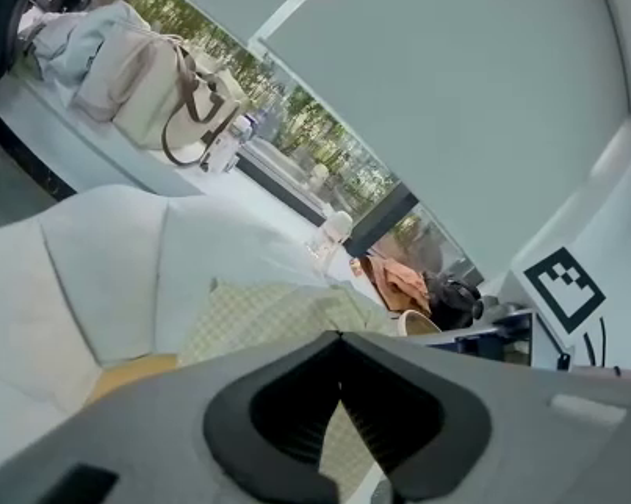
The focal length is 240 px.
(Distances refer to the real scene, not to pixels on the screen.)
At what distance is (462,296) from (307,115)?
1.248 m

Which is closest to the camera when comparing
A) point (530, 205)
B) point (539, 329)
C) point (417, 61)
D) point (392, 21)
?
point (539, 329)

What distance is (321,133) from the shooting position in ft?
3.642

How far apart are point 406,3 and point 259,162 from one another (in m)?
0.809

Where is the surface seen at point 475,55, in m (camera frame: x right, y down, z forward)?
(0.589, -0.717, 0.578)

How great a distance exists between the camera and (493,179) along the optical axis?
90.1cm

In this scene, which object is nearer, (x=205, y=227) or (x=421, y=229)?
(x=205, y=227)

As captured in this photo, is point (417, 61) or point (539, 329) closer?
point (539, 329)

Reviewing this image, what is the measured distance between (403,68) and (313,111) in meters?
0.528

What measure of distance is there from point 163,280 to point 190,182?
0.911ft

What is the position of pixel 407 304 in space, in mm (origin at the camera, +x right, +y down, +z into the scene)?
(421, 251, 1049)

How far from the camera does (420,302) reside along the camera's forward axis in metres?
1.070

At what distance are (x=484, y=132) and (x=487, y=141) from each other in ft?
0.164

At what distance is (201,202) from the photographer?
0.538m

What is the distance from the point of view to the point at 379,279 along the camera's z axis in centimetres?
105.7

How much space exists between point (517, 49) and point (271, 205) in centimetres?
121.9

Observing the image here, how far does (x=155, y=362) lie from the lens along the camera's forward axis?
445mm

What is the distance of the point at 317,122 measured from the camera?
1077 mm

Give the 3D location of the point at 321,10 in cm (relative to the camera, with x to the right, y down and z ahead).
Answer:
(0.1, -72.6, 49.8)

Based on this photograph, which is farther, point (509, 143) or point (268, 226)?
point (509, 143)

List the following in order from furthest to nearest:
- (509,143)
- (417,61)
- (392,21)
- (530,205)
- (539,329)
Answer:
(530,205) > (509,143) > (417,61) > (392,21) > (539,329)

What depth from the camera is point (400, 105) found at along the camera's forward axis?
2.270 feet

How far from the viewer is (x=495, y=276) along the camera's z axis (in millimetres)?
1329
